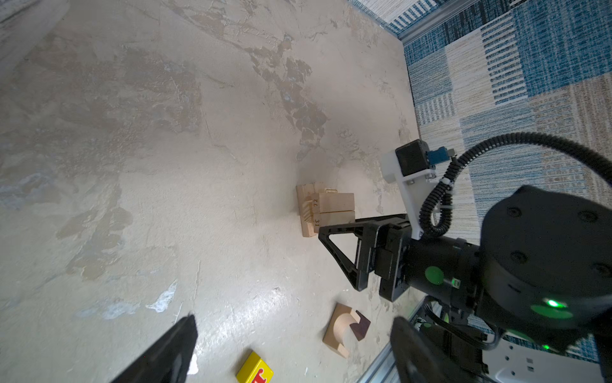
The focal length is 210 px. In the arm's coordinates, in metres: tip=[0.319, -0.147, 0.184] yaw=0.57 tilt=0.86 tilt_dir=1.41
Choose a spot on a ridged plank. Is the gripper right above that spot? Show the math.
Ridged plank: at (303, 205)
Going straight down, the gripper lands at: (191, 254)
Gap right in the picture ≈ 0.148 m
Gap up in the picture ≈ 0.053 m
Picture right, in the arm's axes = (cos(yaw), sin(yaw)) = (cos(0.57), sin(0.57)) = (0.842, 0.540)
Picture up, in the arm's axes = (-sin(yaw), cos(yaw)) = (-0.540, 0.842)
Move = gap right × picture right + gap up × picture up = 0.148 × (0.842, 0.540) + 0.053 × (-0.540, 0.842) = (0.096, 0.125) m
Goal = tip + move = (0.319, -0.147) + (0.096, 0.125) = (0.415, -0.022) m
Length of the move = √(0.096² + 0.125²) = 0.158 m
Lined up (within 0.02 m)? 0.158 ≥ 0.02, so no
